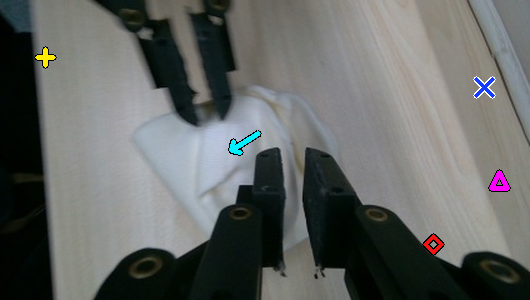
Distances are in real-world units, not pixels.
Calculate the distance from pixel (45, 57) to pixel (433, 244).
Around 25.4 centimeters.

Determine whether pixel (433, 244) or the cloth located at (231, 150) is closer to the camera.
The cloth located at (231, 150).

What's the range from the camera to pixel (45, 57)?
Around 16.8 centimeters.

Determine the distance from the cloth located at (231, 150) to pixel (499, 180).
Around 15.8 centimeters.

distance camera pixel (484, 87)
Around 16.9 centimeters.

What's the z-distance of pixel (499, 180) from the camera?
Around 15.6 centimeters.

